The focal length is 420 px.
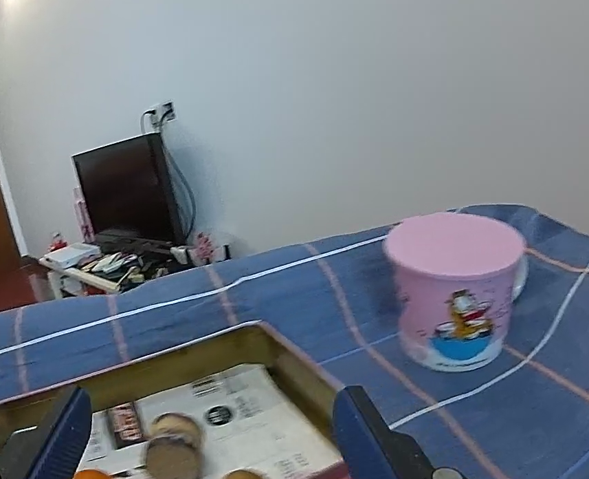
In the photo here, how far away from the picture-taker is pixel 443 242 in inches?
11.24

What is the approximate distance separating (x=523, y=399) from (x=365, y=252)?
0.620 feet

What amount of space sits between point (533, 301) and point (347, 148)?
90.9 centimetres

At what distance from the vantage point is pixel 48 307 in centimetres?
31.7

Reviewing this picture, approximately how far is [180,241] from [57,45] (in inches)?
62.97

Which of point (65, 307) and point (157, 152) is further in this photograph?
point (157, 152)

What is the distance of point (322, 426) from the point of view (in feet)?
0.77

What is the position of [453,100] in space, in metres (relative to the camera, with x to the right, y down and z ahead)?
(0.389, -0.331, 0.921)

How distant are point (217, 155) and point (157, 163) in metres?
0.23

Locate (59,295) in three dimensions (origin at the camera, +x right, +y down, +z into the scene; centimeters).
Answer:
(-135.8, 31.3, 217.1)

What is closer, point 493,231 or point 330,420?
point 330,420

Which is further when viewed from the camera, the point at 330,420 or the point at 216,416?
the point at 216,416

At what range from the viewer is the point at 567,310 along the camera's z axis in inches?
10.68

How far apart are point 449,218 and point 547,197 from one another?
69.5 centimetres

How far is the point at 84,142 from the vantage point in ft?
7.04

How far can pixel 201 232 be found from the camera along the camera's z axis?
5.460 ft

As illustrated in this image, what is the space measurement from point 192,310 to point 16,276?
408.4 cm

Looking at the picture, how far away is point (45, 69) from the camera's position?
2.24m

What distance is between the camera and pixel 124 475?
0.675 feet

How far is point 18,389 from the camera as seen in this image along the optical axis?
268 mm

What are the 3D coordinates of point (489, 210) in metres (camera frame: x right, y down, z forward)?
(0.209, -0.034, 0.416)

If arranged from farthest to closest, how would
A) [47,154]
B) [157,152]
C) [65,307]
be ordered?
1. [47,154]
2. [157,152]
3. [65,307]

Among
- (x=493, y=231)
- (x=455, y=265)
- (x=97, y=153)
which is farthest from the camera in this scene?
(x=97, y=153)
